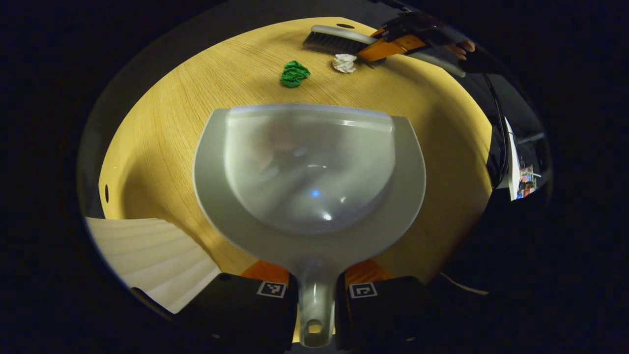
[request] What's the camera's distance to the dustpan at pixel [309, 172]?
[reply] about 164 mm
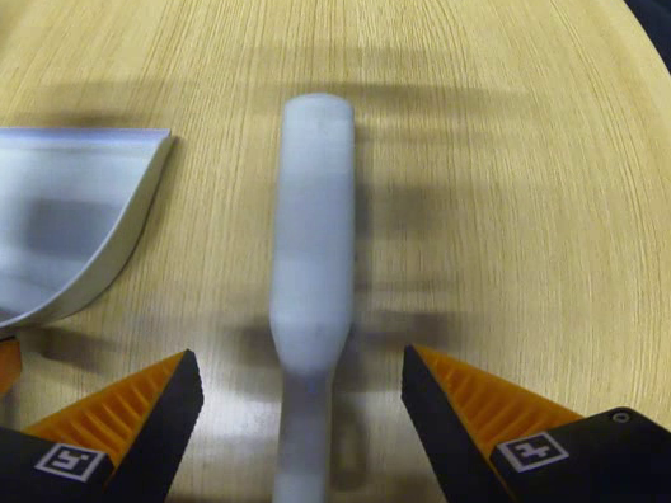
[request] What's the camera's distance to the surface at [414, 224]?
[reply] about 203 mm
